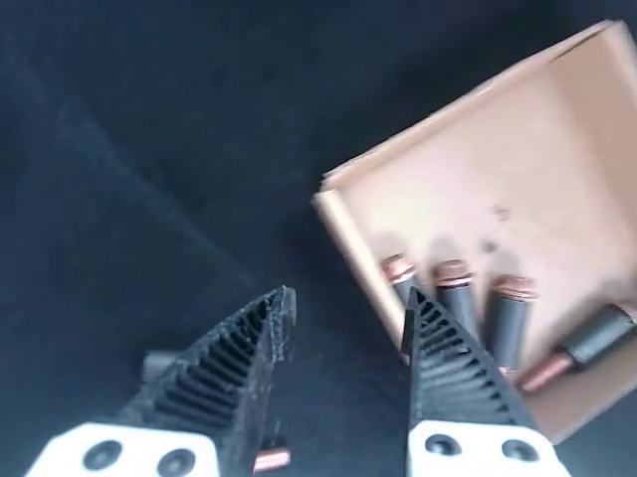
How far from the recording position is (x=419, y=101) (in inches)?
9.63

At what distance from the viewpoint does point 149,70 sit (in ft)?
0.748

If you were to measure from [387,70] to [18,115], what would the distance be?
0.613 ft

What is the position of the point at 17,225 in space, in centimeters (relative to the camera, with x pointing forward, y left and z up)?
(21.8, 14.3, 0.3)

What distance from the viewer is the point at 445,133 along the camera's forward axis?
0.243m

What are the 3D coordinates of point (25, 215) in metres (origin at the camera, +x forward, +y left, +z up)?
(0.219, 0.139, 0.008)

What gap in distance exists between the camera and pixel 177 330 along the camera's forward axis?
22.5 centimetres

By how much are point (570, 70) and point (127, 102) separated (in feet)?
0.755

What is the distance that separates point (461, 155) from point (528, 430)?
0.184 metres

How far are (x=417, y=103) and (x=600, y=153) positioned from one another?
10.6 centimetres

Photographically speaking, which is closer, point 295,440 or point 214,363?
point 214,363

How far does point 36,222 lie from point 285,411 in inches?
6.06

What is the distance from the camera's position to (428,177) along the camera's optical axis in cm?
24.1

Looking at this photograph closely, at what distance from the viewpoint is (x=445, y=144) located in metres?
0.243

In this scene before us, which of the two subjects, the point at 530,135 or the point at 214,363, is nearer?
the point at 214,363

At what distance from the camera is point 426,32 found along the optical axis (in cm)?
24.7

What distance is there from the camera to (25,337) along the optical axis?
0.217 m

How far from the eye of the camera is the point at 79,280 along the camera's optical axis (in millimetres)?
221

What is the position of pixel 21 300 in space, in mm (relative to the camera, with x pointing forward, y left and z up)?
(217, 140, -33)

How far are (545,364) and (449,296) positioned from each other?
0.220 ft
